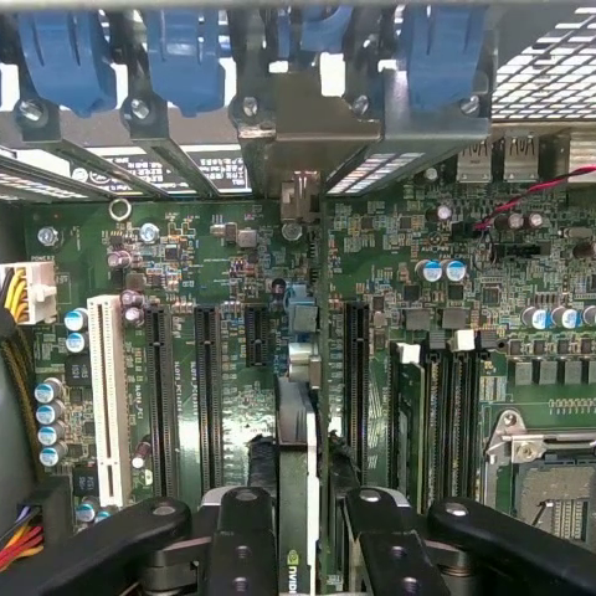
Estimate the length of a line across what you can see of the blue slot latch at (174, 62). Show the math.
Actual size ≈ 1.1 cm
Opposite edges: (150, 65), (219, 59)
Apparent size = sqrt((219 - 150)^2 + (65 - 59)^2) = 69 px
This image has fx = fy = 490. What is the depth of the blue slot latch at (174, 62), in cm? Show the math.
Depth = focal length * actual size / apparent size = 490 * 1.1 / 69 = 7.8 cm
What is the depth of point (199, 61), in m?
0.077
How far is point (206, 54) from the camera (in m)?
0.077
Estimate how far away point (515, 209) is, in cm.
19.6
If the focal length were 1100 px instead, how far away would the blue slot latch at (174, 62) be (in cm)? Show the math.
Depth = focal length * actual size / apparent size = 1100 * 1.1 / 69 = 17.5 cm
